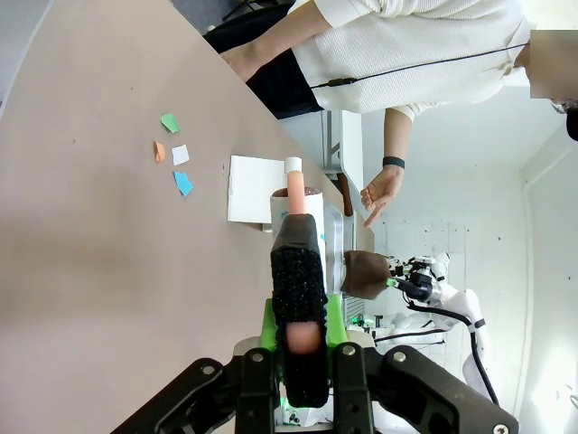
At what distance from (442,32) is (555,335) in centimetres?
351.7

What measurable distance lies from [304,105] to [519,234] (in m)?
3.957

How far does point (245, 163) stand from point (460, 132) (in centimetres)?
360.0

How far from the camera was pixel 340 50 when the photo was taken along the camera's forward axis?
638mm

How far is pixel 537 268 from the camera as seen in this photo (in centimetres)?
317.2

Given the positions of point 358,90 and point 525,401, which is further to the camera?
point 525,401

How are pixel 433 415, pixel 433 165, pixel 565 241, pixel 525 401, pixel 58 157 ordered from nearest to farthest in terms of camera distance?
1. pixel 433 415
2. pixel 58 157
3. pixel 565 241
4. pixel 525 401
5. pixel 433 165

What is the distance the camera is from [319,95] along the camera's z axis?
2.475 ft

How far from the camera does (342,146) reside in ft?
4.610

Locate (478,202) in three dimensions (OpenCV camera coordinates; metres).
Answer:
(2.416, -0.409, 3.850)

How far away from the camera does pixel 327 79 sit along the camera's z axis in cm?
70.7

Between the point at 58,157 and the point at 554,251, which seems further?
the point at 554,251

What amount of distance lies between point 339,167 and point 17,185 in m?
1.489

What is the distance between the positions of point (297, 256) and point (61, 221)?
219 mm

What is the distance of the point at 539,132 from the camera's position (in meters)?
2.793

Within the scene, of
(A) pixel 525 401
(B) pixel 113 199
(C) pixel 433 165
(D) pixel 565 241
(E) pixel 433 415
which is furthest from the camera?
(C) pixel 433 165

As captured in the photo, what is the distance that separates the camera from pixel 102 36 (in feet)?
0.777

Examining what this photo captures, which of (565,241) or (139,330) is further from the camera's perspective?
(565,241)

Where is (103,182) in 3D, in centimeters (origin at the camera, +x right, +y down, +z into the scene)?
(-17.7, -4.8, 26.3)

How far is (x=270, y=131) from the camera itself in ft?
2.053

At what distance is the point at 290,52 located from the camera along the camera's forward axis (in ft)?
2.253

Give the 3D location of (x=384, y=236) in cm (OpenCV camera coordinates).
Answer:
(121.7, 3.5, 436.0)

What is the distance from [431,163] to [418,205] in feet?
1.993
